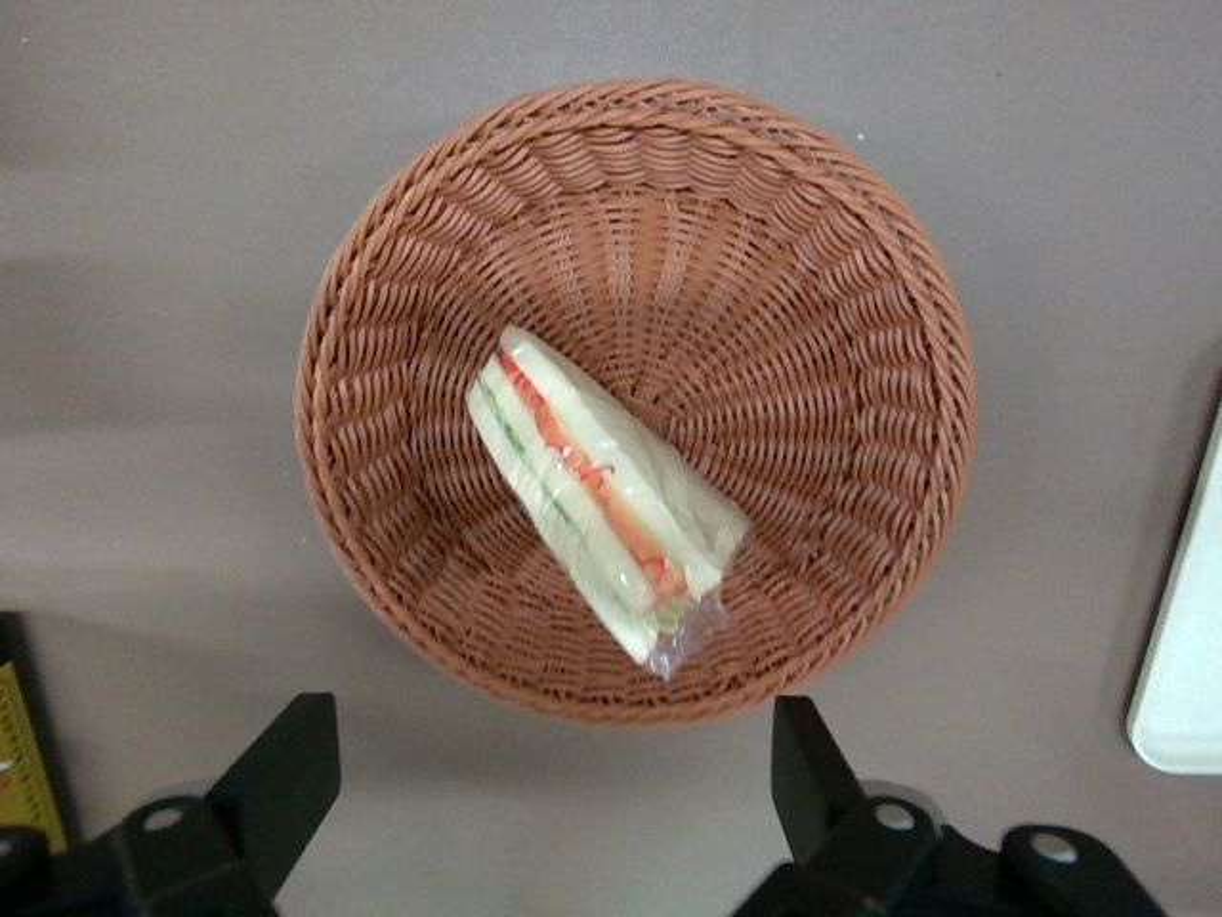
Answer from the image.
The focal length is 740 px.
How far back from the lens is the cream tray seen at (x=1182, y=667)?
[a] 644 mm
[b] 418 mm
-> [b]
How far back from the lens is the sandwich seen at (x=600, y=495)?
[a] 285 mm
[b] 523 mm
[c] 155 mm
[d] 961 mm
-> [a]
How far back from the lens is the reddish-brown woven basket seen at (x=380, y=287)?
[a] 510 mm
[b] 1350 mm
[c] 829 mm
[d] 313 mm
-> [d]
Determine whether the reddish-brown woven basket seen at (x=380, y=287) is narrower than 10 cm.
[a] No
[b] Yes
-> [a]
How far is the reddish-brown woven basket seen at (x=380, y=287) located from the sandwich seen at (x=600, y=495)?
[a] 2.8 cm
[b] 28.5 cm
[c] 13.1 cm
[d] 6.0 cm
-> [c]
